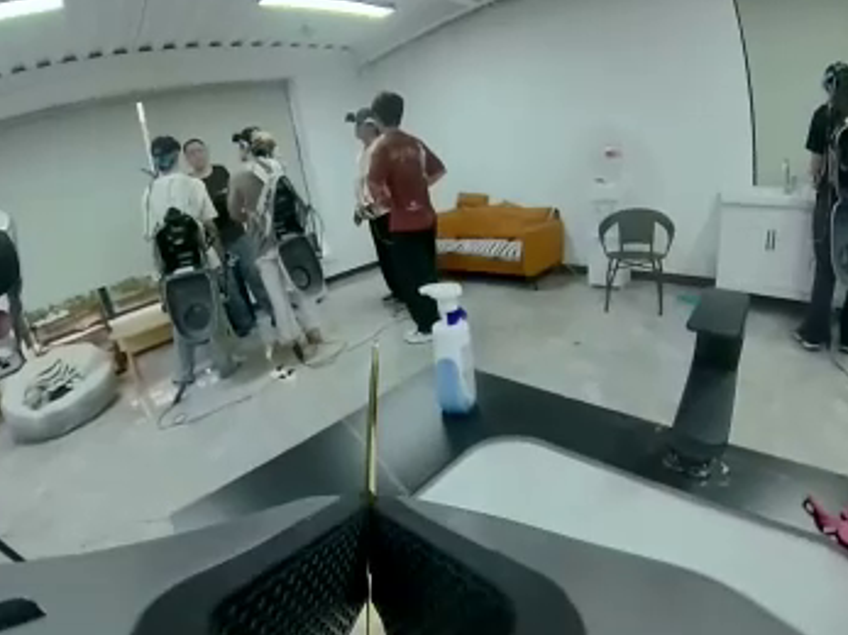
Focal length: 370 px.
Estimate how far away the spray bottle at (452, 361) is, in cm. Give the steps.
Actual size ≈ 17.5 cm
Edges: (442, 281), (460, 414)
Size in the image = √((460 - 442)² + (414 - 281)²) = 134 px
Distance = focal length × actual size / size in the image = 370 × 17.5 / 134 = 48.3 cm
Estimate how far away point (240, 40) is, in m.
3.04
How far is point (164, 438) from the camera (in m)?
1.77
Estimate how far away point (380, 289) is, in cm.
369.6
